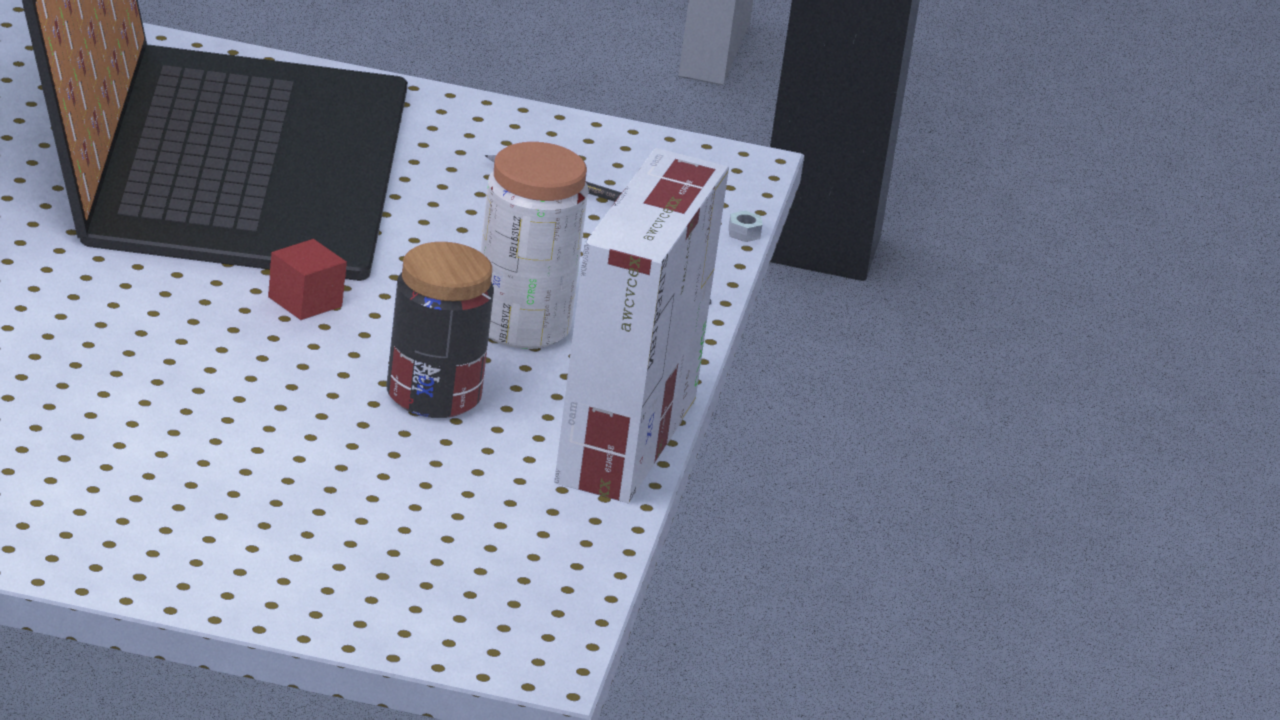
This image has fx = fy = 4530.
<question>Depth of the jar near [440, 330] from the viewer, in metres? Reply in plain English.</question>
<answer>Around 3.37 meters.</answer>
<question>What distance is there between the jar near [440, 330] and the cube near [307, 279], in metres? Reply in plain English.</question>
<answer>Roughly 0.17 meters.</answer>
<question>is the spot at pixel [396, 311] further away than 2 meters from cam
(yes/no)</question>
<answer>Yes.</answer>
